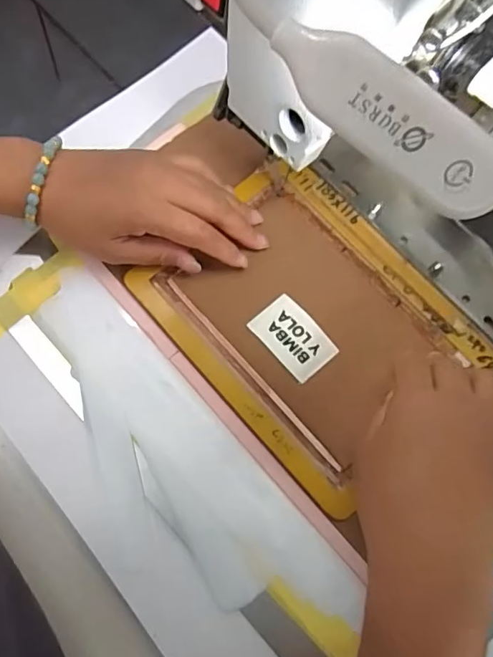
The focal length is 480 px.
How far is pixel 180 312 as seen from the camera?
0.349 meters

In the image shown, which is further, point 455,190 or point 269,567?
point 269,567

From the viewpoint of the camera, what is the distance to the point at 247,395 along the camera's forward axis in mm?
336

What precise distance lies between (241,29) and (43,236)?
203 mm

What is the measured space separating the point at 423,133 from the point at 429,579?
0.657ft

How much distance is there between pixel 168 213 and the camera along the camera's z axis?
1.025 ft

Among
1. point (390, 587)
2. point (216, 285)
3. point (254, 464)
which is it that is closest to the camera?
point (390, 587)

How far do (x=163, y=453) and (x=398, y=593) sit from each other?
0.520 ft

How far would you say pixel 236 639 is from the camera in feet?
0.951

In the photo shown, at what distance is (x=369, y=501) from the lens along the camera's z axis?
26.8 centimetres

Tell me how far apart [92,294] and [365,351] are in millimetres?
204

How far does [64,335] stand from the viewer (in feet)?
1.090

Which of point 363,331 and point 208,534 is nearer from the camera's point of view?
point 208,534

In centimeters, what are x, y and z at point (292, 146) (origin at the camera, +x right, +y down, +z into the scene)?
(2.0, -10.0, 29.8)

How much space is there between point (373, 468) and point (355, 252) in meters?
0.176

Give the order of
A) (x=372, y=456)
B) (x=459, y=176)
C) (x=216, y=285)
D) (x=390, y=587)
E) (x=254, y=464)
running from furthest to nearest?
1. (x=216, y=285)
2. (x=254, y=464)
3. (x=372, y=456)
4. (x=390, y=587)
5. (x=459, y=176)

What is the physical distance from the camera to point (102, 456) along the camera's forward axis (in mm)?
308

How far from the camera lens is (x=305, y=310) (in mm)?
369

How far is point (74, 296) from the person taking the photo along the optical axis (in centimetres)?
34.2

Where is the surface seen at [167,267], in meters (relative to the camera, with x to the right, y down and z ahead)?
(-0.064, -0.041, 0.357)

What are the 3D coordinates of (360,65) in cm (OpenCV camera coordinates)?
(3.7, -9.3, 19.9)

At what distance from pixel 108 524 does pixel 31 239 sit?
0.743 ft

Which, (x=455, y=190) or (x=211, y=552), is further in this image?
(x=211, y=552)
